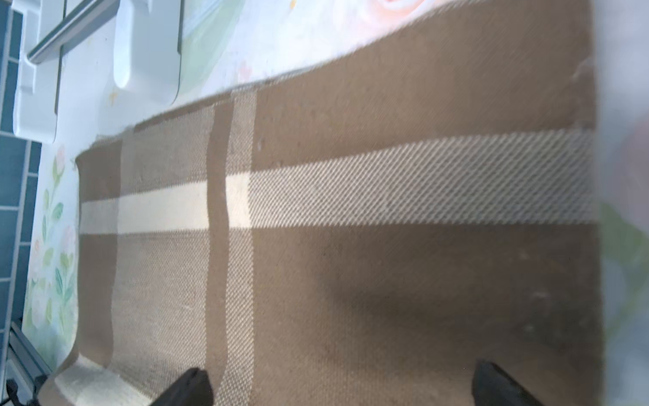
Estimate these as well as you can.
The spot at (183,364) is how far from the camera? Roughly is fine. ~8 in
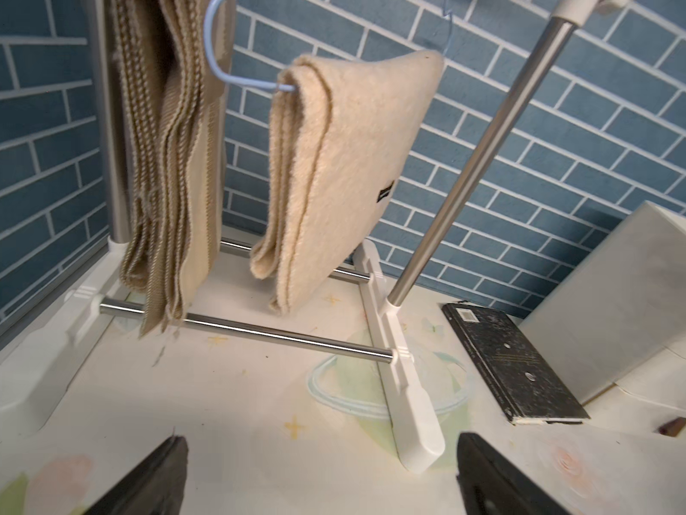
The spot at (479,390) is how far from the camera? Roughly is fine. ~17 in
